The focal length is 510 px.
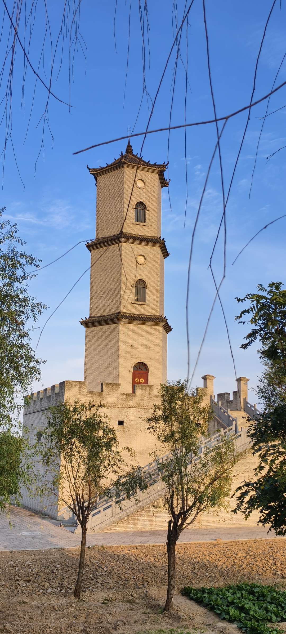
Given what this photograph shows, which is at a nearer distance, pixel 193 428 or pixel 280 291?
pixel 280 291

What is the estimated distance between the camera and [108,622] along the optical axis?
971 cm

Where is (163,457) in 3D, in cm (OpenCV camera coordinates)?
(81, 559, 2017)

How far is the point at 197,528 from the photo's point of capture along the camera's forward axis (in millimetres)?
19984

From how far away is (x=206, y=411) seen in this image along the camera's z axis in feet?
42.1

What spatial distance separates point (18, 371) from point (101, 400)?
12706mm

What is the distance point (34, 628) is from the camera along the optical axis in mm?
9195

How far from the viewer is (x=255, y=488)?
8.13m

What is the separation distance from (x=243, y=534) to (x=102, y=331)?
38.8 ft

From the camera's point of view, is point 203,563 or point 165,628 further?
point 203,563

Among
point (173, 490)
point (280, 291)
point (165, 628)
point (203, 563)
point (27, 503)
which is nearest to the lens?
point (280, 291)

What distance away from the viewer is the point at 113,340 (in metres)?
25.4

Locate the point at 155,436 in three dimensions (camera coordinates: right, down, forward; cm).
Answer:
(56, 516, 2191)

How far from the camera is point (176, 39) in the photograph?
1.74m

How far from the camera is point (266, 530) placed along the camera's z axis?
2031 cm

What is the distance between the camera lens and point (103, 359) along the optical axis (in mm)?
25484

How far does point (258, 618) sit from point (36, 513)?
49.2 ft

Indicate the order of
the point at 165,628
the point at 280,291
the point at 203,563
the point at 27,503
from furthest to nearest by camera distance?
the point at 27,503, the point at 203,563, the point at 165,628, the point at 280,291

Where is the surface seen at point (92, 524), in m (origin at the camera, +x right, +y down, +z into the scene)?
(-1.80, 7.43, 18.16)

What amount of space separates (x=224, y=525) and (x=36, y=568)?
9825 mm

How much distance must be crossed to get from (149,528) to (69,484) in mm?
8477

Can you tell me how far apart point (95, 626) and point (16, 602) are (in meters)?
2.14
